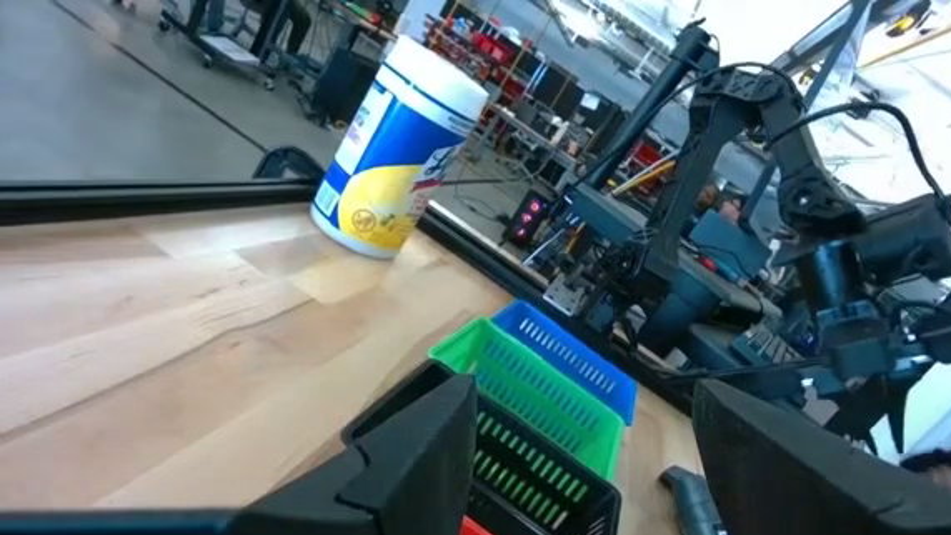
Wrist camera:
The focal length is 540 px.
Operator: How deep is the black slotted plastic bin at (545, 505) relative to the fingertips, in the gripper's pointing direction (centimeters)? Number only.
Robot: 21.4
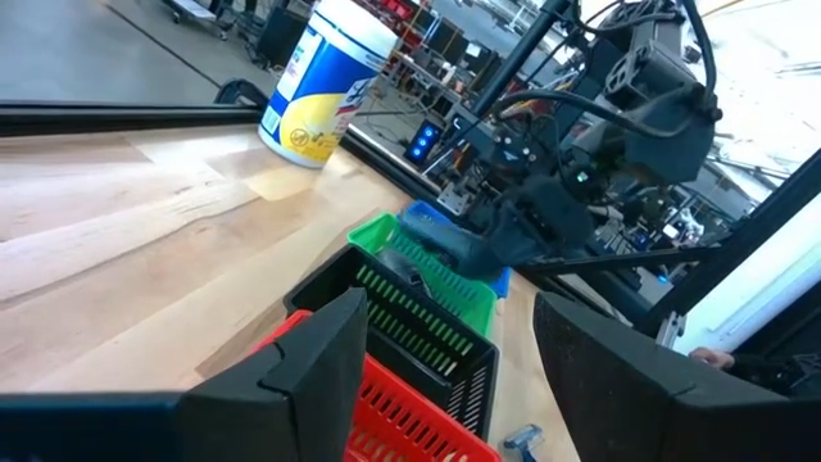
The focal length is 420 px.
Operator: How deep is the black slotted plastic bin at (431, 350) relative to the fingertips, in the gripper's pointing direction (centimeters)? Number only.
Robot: 22.7
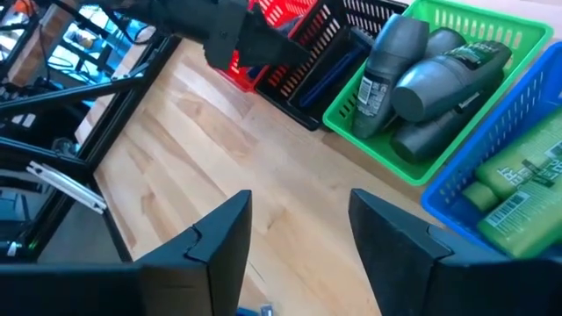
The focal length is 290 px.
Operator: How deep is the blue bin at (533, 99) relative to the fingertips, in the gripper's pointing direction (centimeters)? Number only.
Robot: 13.2
